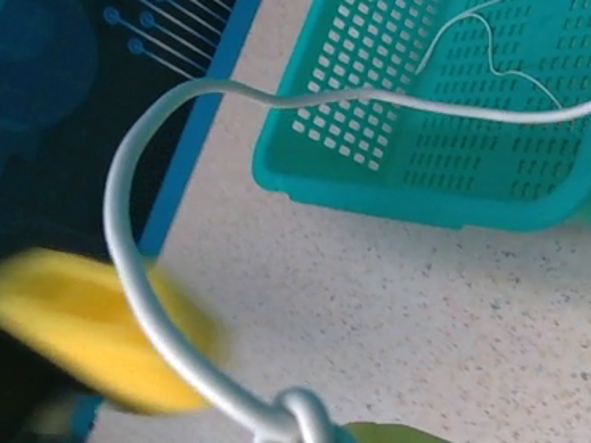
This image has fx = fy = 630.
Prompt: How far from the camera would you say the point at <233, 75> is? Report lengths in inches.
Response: 30.1in.

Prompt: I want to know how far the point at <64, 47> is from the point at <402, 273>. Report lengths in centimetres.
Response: 51.0cm.

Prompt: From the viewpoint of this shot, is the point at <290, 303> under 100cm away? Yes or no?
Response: Yes.

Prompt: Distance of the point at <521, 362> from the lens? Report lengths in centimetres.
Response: 34.8cm.

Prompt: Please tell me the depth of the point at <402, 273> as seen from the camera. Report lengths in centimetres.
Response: 44.4cm.

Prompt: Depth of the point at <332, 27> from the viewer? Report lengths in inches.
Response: 18.0in.

